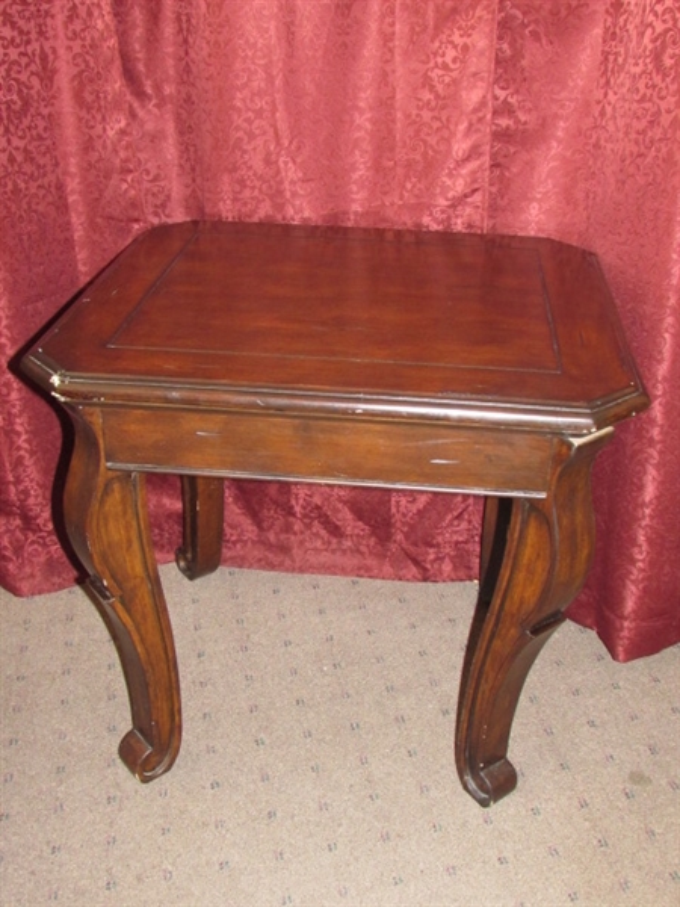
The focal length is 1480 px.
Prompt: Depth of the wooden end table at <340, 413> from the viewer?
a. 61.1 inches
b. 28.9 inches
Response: a

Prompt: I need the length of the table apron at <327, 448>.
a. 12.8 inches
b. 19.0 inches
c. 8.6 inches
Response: b

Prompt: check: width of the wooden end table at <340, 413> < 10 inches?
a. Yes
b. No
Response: b

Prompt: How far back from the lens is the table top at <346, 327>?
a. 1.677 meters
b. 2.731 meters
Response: a

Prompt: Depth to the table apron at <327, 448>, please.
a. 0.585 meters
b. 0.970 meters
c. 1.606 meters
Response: c

